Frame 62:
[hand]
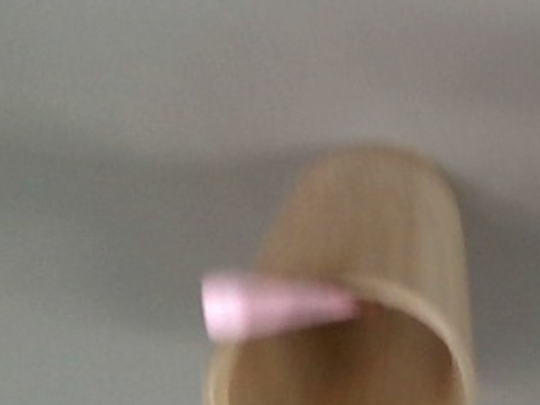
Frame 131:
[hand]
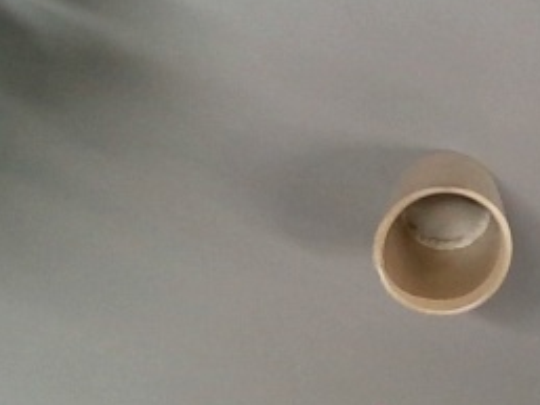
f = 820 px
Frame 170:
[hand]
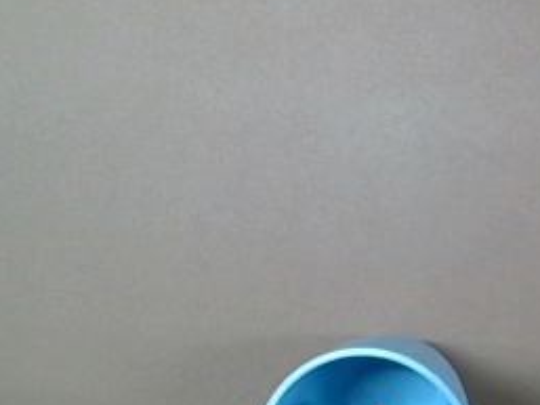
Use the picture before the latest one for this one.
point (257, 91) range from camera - 607 millimeters.
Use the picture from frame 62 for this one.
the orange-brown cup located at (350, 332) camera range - 342 millimeters.
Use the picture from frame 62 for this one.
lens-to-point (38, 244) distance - 392 millimeters.
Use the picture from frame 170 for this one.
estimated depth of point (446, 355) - 382 millimeters.
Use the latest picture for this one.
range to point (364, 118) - 395 millimeters.
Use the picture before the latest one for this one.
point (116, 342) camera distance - 679 millimeters.
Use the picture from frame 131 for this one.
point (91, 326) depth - 680 millimeters.
